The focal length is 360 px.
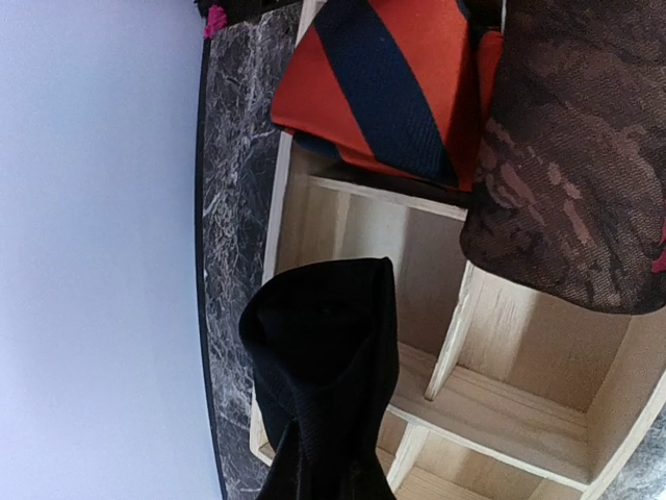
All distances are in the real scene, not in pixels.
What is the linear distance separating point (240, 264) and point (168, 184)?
0.315 feet

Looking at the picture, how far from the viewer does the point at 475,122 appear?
89mm

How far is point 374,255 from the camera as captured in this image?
6.96 inches

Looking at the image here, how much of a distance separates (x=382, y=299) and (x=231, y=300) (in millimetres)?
176

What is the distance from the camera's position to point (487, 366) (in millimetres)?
149

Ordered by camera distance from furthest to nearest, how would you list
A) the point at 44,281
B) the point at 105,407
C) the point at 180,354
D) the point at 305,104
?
1. the point at 180,354
2. the point at 105,407
3. the point at 44,281
4. the point at 305,104

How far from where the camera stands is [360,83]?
0.282ft

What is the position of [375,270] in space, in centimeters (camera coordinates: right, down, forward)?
(1.5, 0.6, 10.5)

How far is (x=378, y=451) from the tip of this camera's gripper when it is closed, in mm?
118

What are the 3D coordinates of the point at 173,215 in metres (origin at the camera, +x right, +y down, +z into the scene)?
(-0.123, -0.029, 0.273)

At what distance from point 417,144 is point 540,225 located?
39mm

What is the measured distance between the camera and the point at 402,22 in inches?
3.10

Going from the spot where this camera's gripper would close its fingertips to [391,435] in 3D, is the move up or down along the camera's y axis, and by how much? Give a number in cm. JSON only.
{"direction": "down", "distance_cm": 5.2}

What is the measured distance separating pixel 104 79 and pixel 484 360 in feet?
0.975

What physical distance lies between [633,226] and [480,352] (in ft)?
0.373

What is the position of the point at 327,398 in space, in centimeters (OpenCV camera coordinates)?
(0.1, 3.3, 7.5)

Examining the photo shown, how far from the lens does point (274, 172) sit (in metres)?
0.212

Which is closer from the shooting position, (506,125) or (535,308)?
(506,125)

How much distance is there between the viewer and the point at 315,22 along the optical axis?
3.81 inches

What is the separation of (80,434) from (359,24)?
0.324 metres

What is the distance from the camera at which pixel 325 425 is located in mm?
74

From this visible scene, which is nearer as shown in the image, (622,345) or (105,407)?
(622,345)

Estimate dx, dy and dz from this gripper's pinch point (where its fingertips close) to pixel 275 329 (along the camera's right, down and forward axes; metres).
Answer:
(-0.015, -0.029, 0.010)

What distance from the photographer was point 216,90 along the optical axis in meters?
0.233

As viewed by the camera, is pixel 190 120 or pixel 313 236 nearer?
pixel 313 236

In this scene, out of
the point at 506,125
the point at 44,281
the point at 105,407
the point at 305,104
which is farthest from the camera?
the point at 105,407

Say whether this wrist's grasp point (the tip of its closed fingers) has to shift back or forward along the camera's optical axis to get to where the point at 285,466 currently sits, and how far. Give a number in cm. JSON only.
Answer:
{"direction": "back", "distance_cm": 2.6}
